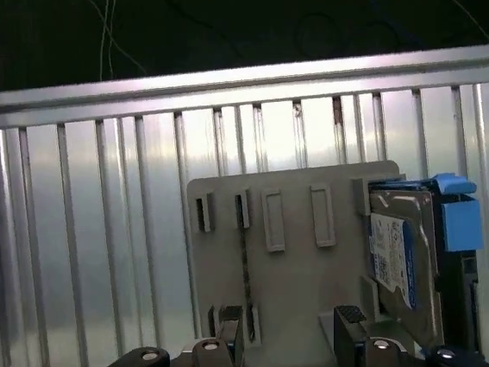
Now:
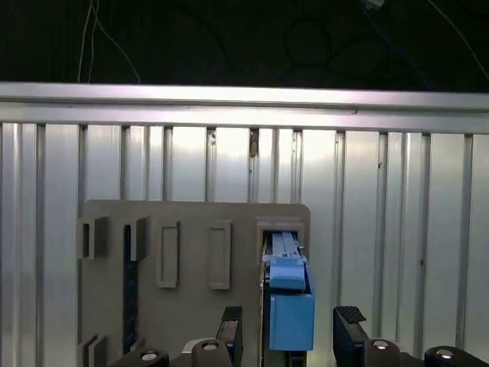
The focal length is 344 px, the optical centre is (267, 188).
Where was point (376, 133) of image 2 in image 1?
[448, 88]
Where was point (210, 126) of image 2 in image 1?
[295, 99]
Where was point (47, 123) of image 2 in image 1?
[143, 114]
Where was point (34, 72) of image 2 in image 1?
hidden
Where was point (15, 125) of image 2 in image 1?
[115, 120]
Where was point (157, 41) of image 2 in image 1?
[172, 52]
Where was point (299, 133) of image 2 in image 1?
[377, 97]
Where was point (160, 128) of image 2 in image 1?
[249, 106]
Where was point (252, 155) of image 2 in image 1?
[336, 122]
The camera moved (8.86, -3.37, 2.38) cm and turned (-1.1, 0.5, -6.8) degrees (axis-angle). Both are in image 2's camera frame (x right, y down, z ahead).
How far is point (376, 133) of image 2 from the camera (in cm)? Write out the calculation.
In image 1: (448, 88)
Lens distortion: small
Without the rotation = (448, 88) rotated by (1.1, -0.5, 6.8) degrees = (456, 103)
Parallax in x = 456 - 376 = 80 px
Pixels from centre = 456 - 267 = 189 px
Depth = (focal length * move right - pixels from centre * move ahead) / parallax = (344 * 8.86 - 189 * 2.38) / 80 = (3047.84 - 449.82) / 80 = 2598.02 / 80 = 32.5 cm
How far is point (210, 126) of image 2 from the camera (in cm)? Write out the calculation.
In image 1: (295, 99)
Lens distortion: small
Without the rotation = (295, 99) rotated by (1.1, -0.5, 6.8) degrees = (303, 96)
Parallax in x = 303 - 210 = 93 px
Pixels from centre = 303 - 267 = 36 px
Depth = (focal length * move right - pixels from centre * move ahead) / parallax = (344 * 8.86 - 36 * 2.38) / 93 = (3047.84 - 85.68) / 93 = 2962.16 / 93 = 31.9 cm
